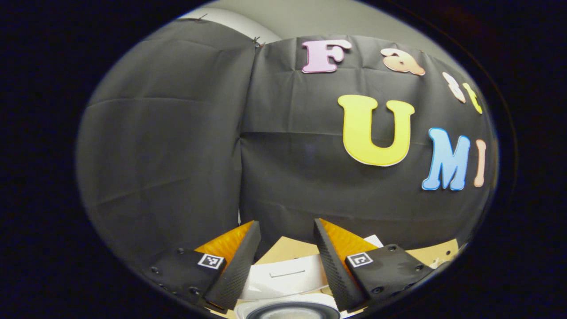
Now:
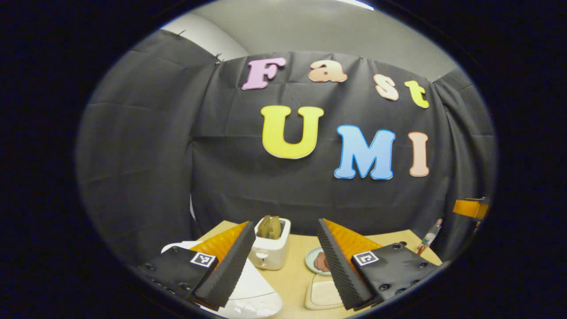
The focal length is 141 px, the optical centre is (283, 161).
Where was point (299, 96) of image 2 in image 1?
[381, 86]
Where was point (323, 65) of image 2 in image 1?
[394, 54]
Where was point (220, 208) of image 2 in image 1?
[278, 223]
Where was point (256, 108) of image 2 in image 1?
[328, 97]
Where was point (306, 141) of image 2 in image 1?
[399, 145]
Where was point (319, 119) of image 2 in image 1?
[410, 118]
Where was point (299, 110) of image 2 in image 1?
[388, 104]
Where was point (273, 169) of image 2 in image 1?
[353, 177]
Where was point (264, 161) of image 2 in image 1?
[342, 167]
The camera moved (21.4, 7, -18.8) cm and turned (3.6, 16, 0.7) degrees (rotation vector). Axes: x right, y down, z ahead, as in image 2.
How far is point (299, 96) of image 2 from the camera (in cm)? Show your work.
Same point in image 1: (381, 86)
Lens distortion: too large to triangulate
Depth by eye ≈ 77.9 cm
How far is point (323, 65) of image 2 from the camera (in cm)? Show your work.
Same point in image 1: (394, 54)
Lens distortion: too large to triangulate
Depth by eye ≈ 74.9 cm
